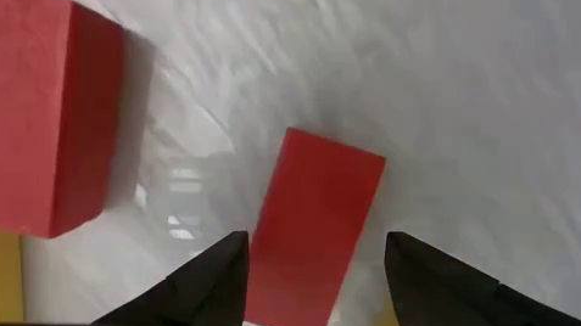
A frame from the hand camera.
[INFO] pixel (457,80) depth (from camera) (inches): 5
[INFO] the bigger red block at (31,106)/pixel (342,84) farther from lens: pixel (342,84)
[INFO] viewer distance to the small red bar at (312,231) (inches): 4
[INFO] the bigger red block at (31,106) to the small red bar at (312,231) straight line (inches): 3
[INFO] distance camera to pixel (219,51) (inches): 5
[INFO] camera-to-pixel (543,299) distance (inches): 5
[INFO] camera-to-pixel (305,62) distance (inches): 5
[INFO] camera depth of pixel (465,159) (inches): 5
